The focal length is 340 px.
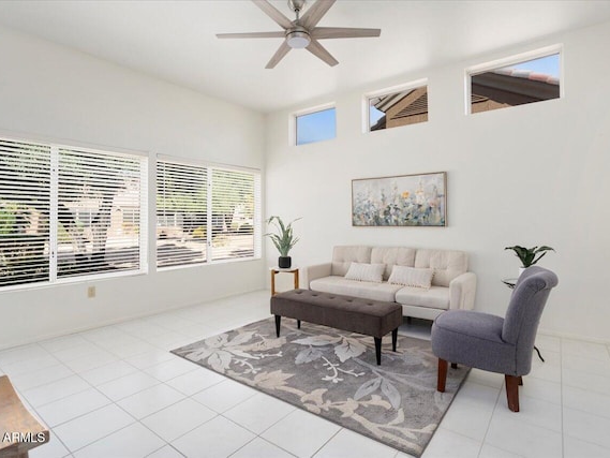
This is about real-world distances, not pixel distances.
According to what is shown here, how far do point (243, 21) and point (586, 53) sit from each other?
140 inches

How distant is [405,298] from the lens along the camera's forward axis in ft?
12.3

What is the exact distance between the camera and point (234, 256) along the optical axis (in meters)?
5.86

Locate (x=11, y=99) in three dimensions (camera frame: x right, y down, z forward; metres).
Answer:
(-2.98, -1.32, 3.51)

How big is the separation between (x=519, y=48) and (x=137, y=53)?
4401mm

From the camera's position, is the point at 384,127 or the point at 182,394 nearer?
the point at 182,394

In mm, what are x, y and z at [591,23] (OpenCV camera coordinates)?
(2914, -2094, 3383)

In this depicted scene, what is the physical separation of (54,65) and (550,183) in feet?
18.3

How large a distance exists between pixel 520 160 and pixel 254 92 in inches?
148

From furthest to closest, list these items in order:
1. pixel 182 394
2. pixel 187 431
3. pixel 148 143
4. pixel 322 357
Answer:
pixel 148 143, pixel 322 357, pixel 182 394, pixel 187 431

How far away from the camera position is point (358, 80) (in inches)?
188

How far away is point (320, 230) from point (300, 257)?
2.01 feet

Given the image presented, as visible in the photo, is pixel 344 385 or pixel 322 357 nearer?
pixel 344 385

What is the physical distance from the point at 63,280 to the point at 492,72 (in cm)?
566

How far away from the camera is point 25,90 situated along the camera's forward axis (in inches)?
141

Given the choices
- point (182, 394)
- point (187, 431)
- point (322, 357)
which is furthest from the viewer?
point (322, 357)

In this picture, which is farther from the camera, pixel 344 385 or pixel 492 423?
pixel 344 385

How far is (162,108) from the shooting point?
15.7 ft

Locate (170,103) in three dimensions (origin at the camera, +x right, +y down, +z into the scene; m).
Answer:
(-1.90, -1.78, 4.86)

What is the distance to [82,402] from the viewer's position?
2.42 metres

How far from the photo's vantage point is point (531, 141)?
12.3ft

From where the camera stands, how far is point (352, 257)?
4.90 metres

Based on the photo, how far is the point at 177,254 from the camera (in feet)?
16.5
